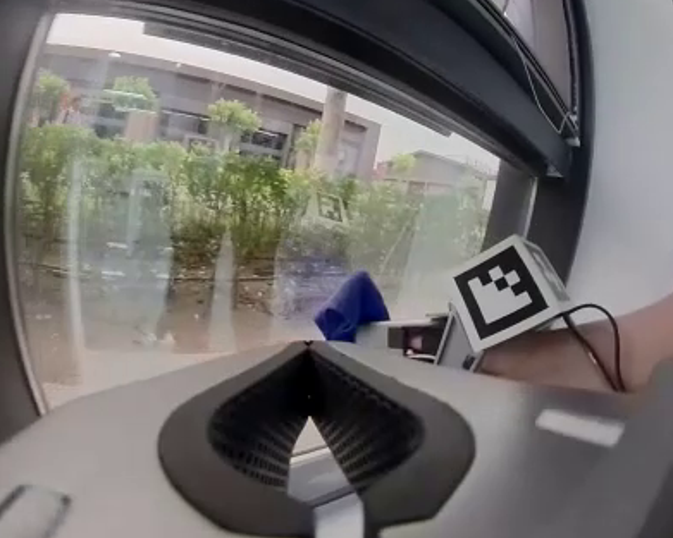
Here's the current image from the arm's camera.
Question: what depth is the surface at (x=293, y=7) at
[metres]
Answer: around 0.126m

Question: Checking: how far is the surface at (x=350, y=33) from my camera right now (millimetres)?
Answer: around 154mm

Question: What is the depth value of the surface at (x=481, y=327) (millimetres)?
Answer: around 174mm

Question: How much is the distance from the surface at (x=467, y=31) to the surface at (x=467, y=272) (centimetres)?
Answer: around 24.6cm

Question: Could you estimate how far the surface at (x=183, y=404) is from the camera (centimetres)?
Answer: around 6.3cm

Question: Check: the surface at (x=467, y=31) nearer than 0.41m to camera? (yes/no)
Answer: yes

